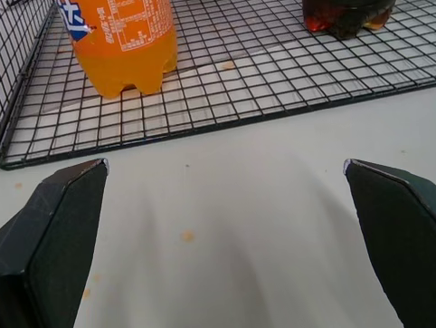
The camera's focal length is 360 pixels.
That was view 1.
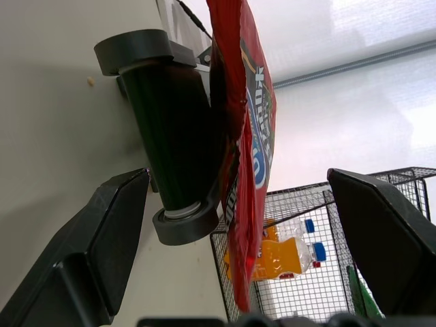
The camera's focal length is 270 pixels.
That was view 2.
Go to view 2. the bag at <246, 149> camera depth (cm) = 9.9
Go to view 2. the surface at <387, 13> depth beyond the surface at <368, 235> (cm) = 64.7
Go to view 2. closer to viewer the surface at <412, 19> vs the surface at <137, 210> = surface at <137, 210>
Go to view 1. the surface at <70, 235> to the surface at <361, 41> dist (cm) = 24.2
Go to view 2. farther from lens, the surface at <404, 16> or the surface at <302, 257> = surface at <404, 16>
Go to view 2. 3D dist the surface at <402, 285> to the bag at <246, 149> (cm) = 6.0
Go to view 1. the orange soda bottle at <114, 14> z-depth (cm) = 18.7
